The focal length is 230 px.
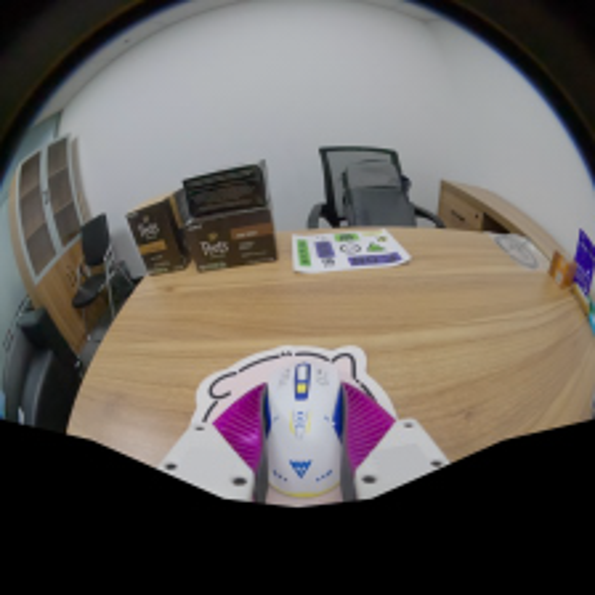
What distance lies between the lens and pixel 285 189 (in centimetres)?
140.4

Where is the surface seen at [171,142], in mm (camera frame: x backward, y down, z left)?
(-1140, -1066, 872)

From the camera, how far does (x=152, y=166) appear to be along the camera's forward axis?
1.226m

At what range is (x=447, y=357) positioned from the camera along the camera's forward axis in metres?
0.214

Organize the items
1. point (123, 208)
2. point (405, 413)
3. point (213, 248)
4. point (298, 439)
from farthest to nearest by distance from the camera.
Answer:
point (123, 208) → point (213, 248) → point (405, 413) → point (298, 439)

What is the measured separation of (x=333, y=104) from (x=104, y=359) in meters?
1.585

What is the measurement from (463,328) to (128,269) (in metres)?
2.361

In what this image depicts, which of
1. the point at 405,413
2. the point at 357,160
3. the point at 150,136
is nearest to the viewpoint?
the point at 405,413

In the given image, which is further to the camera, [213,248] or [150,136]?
[150,136]

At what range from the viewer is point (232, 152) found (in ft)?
4.063

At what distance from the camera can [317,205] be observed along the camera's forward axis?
103.2 cm

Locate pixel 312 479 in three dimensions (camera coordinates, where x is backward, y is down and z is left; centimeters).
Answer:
(-10.6, 10.9, -0.8)

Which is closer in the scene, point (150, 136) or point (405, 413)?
point (405, 413)

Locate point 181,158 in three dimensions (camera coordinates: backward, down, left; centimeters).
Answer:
(-122.6, -94.9, 79.2)

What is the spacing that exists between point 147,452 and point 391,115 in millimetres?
1761

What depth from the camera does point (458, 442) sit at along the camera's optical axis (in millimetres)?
137

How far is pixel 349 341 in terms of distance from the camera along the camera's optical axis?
25.2cm

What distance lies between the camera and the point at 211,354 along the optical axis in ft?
0.837

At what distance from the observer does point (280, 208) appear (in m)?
1.479

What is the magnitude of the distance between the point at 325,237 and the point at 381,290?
0.626 ft

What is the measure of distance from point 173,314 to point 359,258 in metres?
0.315

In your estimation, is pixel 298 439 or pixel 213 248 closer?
pixel 298 439

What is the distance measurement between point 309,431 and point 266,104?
1.576 meters
